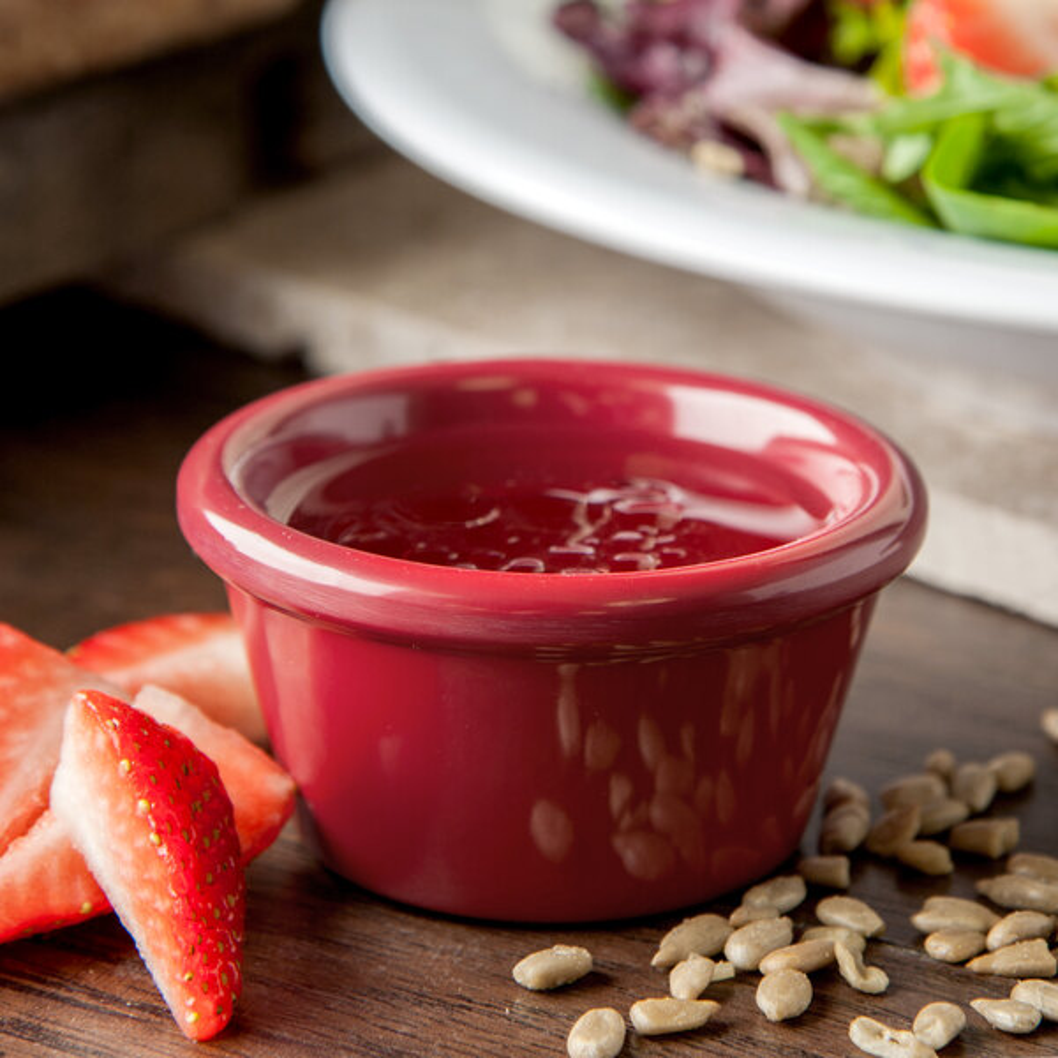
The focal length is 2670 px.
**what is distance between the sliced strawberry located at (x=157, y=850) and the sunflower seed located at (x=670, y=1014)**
49 mm.

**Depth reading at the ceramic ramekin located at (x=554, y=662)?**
244 mm.

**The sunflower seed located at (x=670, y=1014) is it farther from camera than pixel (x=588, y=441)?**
No.

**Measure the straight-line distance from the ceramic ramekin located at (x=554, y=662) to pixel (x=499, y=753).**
12 mm.

